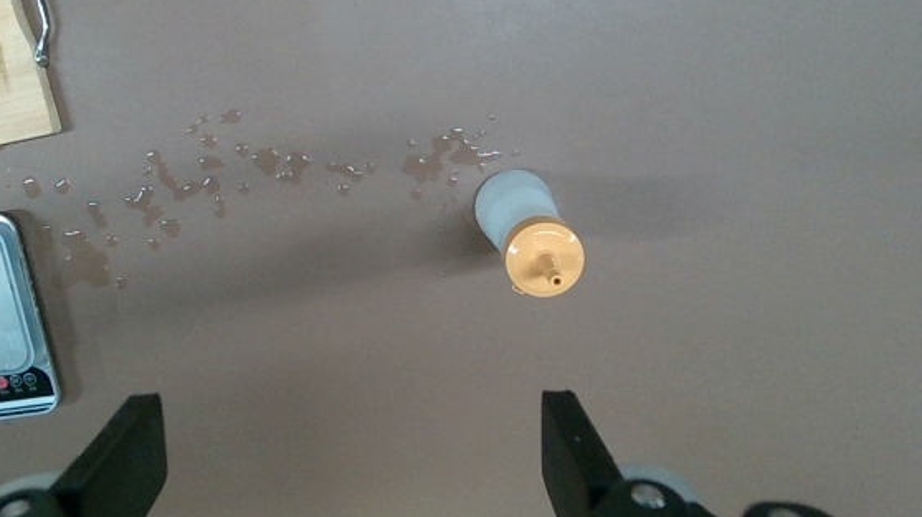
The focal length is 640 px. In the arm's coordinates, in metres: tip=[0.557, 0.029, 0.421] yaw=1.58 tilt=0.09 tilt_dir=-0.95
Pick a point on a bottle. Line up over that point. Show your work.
Bottle: at (516, 210)
Where the gripper would land: (414, 155)
Gap right in the image ≈ 0.081 m
Gap up in the image ≈ -0.027 m
Image right, in the arm's axes = (cos(yaw), sin(yaw)) = (cos(1.58), sin(1.58)) = (-0.009, 1.000)
Image up, in the arm's axes = (-sin(yaw), cos(yaw)) = (-1.000, -0.009)
Move = gap right * image right + gap up * image up = 0.081 * (-0.009, 1.000) + (-0.027) * (-1.000, -0.009) = (0.026, 0.081) m
Goal = tip + move = (0.557, 0.029) + (0.026, 0.081) = (0.583, 0.110) m
Length of the move = sqrt(0.026^2 + 0.081^2) = 0.085 m
Lined up already (within 0.02 m)? 0.085 >= 0.02, so no
